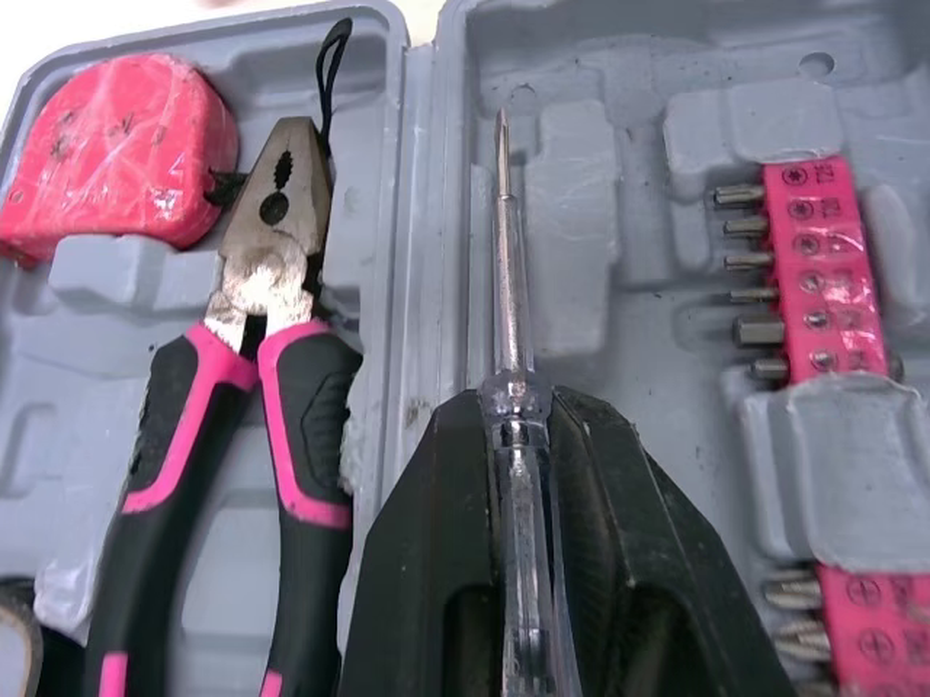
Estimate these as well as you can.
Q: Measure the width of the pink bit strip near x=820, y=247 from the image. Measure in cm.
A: 1.7cm.
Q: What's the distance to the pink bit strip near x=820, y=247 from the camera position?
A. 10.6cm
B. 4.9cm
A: A
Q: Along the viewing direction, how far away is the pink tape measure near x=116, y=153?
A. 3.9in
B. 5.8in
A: B
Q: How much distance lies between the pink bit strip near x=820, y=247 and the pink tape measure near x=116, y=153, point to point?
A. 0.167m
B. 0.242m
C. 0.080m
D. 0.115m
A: A
